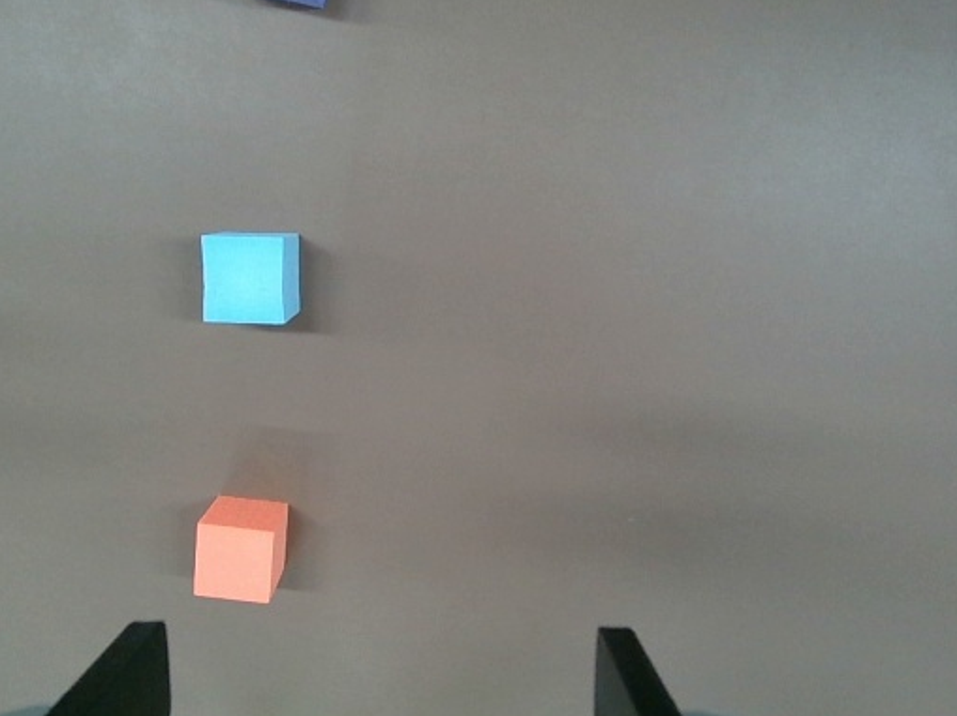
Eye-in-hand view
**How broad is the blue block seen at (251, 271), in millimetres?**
66 mm

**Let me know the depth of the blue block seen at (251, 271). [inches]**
20.1 in

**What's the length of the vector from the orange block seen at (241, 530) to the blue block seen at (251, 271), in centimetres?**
20.3 cm

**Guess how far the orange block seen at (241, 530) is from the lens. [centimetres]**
56.7 cm

